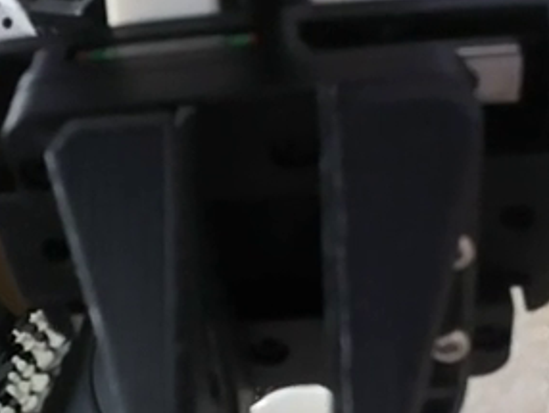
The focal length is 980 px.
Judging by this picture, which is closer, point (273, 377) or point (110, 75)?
point (110, 75)

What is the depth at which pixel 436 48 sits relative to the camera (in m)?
0.15

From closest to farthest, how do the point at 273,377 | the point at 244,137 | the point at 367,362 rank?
the point at 367,362 < the point at 244,137 < the point at 273,377

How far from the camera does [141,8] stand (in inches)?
6.40

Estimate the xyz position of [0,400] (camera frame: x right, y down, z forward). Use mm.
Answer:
(-265, 187, 914)

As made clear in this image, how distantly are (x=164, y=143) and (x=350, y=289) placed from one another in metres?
0.03

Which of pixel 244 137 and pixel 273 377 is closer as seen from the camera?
pixel 244 137

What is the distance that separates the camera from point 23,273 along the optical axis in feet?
0.56

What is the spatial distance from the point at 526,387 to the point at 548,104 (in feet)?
1.25

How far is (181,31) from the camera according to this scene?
0.16m

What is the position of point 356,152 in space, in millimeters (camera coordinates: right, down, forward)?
(11, -7, 133)

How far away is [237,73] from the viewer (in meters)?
0.14

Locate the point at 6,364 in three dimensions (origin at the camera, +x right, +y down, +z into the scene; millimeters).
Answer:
(-273, 159, 968)

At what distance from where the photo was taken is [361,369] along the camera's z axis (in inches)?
4.67

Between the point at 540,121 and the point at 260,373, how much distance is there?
68mm

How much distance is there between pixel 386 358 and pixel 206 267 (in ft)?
0.13

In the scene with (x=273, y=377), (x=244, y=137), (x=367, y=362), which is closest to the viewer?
(x=367, y=362)

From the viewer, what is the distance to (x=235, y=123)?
144mm

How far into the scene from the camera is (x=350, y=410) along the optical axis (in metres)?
0.12

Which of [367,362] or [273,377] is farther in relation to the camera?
[273,377]

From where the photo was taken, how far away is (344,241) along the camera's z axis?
12.8 centimetres

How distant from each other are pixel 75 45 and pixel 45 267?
0.130 feet

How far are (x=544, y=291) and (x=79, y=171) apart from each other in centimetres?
9.1
